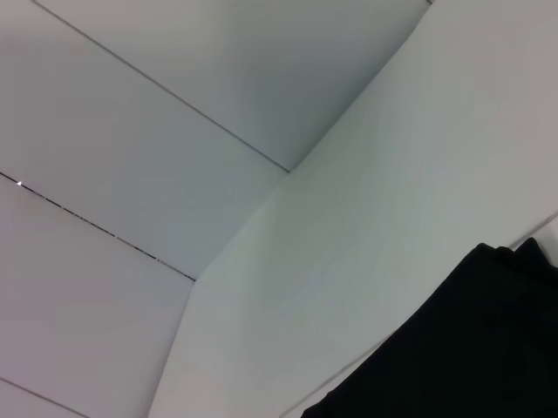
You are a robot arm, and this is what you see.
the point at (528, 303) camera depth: 0.334 m.
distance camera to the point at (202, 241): 1.147 m.
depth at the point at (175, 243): 1.157 m.
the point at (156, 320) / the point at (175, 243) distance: 0.169 m.
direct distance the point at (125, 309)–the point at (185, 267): 0.168 m.
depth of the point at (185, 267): 1.202 m.
